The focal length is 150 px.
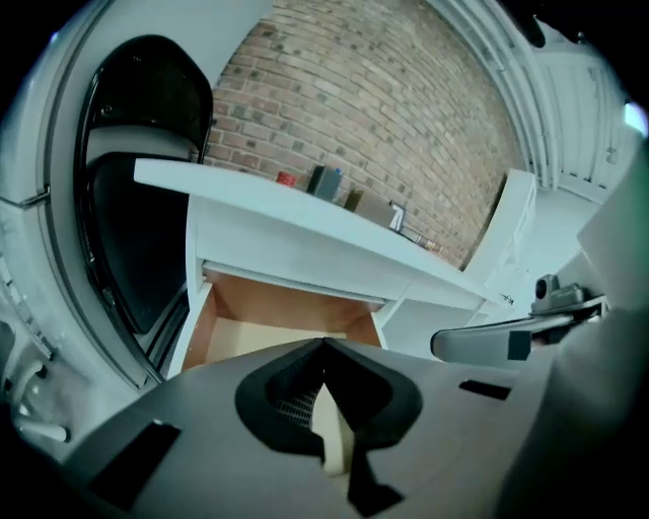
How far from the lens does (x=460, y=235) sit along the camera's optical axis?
3.372 ft

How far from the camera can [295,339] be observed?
0.269m

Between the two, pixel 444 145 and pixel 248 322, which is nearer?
pixel 248 322

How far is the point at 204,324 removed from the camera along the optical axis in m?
0.161

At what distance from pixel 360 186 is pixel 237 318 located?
27.93 inches

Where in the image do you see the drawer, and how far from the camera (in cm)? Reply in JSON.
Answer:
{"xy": [253, 339], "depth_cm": 23.4}

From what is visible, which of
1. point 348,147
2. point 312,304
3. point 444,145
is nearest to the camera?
point 312,304

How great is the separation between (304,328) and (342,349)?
216 millimetres

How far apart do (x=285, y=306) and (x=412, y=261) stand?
183mm

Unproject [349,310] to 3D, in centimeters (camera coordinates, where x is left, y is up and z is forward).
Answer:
(-4.3, -8.9, 25.7)

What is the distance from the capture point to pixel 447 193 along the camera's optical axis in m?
0.804

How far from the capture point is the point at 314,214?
8.8cm

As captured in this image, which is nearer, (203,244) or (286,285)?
(203,244)

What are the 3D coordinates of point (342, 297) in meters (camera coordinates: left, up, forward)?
(-0.026, -0.057, 0.225)

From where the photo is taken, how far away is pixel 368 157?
617 mm

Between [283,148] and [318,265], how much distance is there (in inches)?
23.56

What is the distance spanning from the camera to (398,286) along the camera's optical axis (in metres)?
0.224

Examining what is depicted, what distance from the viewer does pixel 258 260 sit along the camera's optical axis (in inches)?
6.02
